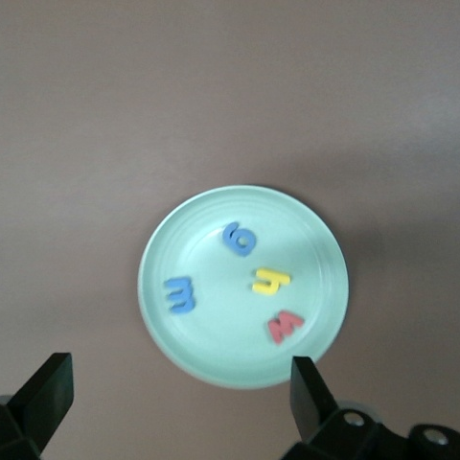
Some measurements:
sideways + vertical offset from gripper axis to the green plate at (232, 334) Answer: Right by 3.7 cm, then down by 6.0 cm
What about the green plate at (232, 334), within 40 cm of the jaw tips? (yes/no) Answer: Yes
